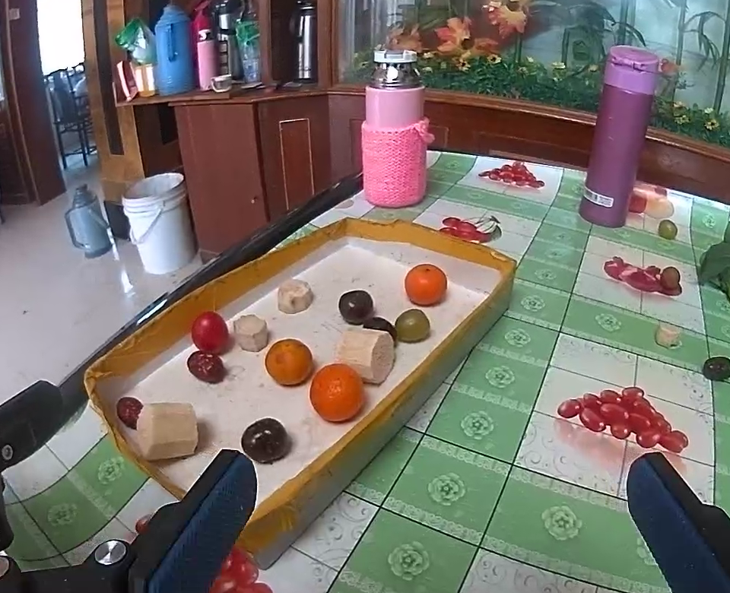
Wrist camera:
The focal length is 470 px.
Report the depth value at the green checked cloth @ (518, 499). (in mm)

Approx. 233 millimeters

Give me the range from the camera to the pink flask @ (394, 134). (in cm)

Approx. 49.8 centimeters

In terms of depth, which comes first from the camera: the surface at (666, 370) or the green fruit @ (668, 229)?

The surface at (666, 370)

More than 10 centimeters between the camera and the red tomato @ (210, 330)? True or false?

True

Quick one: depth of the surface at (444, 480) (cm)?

Approx. 25.0 centimeters

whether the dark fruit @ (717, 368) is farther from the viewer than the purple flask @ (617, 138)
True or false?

False

